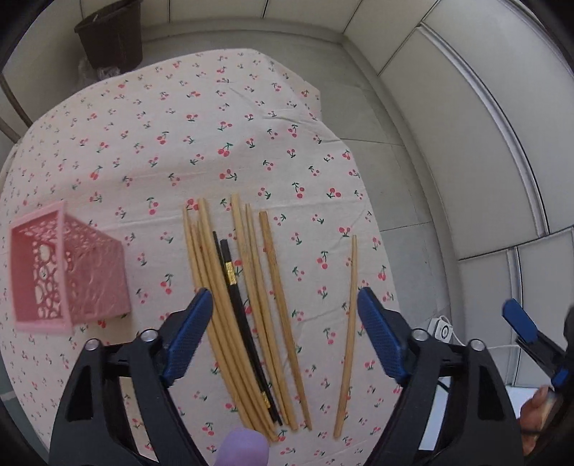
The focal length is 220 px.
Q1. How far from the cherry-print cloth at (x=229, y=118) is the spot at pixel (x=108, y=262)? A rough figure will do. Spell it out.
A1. twenty centimetres

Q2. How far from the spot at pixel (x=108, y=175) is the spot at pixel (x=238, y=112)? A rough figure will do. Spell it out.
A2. seventeen centimetres

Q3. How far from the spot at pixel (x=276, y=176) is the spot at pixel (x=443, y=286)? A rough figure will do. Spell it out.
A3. seventy centimetres

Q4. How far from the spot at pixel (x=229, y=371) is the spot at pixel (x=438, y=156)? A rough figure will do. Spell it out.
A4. seventy-three centimetres

